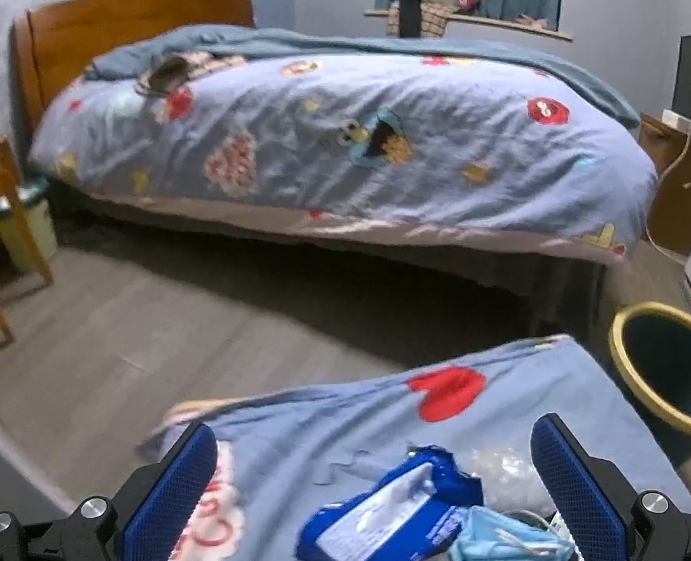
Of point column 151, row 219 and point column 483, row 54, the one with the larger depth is point column 151, row 219.
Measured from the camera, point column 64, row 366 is 745 millimeters away.
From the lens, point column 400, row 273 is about 1007 millimeters away.
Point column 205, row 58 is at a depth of 1069 millimeters.
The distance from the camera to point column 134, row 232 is 1259 millimeters.
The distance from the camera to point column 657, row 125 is 1145 millimeters.
